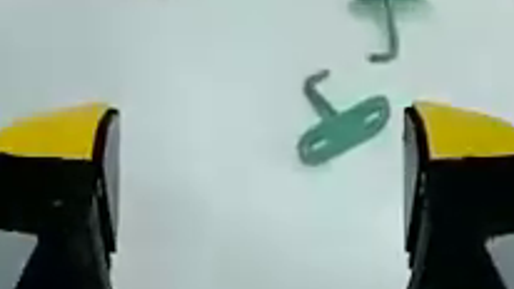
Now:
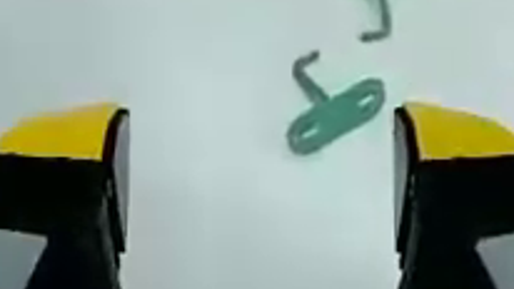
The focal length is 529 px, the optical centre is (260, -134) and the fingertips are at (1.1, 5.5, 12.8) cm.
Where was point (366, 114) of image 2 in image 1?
[372, 129]
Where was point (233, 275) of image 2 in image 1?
[240, 280]
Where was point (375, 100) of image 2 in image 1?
[381, 117]
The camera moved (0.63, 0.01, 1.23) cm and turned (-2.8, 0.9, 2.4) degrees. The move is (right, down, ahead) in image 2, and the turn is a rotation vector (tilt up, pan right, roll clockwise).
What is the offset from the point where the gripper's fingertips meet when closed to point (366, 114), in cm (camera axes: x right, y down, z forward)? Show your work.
Same point in image 1: (372, 129)
Lens distortion: too large to triangulate
Estimated depth ≈ 19.7 cm
Right of the camera ≈ 4.3 cm
Down from the camera ≈ 10.2 cm
Offset = (right, down, depth) − fingertips = (4.3, 10.2, 19.7) − (1.1, 5.5, 12.8) = (3.2, 4.7, 6.9) cm
Would closing now pinch that exact spot? no
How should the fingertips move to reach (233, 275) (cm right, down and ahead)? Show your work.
Same point in image 1: (240, 280)
Lens distortion: too large to triangulate
Estimated depth ≈ 15.3 cm
Right of the camera ≈ -1.0 cm
Down from the camera ≈ 15.2 cm
Offset = (right, down, depth) − fingertips = (-1.0, 15.2, 15.3) − (1.1, 5.5, 12.8) = (-2.1, 9.7, 2.5) cm
Would closing now pinch that exact spot? no
